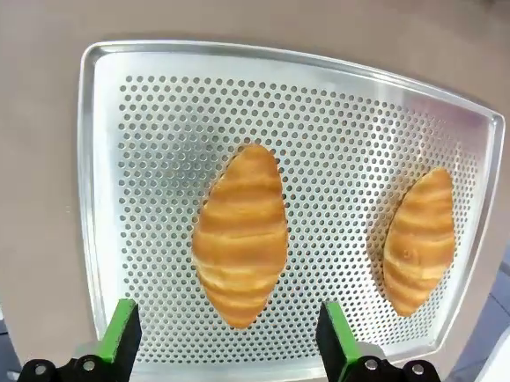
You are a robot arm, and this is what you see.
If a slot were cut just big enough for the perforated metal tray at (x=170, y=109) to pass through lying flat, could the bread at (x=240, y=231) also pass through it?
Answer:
Yes.
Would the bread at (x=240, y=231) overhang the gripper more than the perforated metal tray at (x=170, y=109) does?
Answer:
No.
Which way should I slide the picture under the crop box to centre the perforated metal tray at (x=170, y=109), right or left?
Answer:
Right.
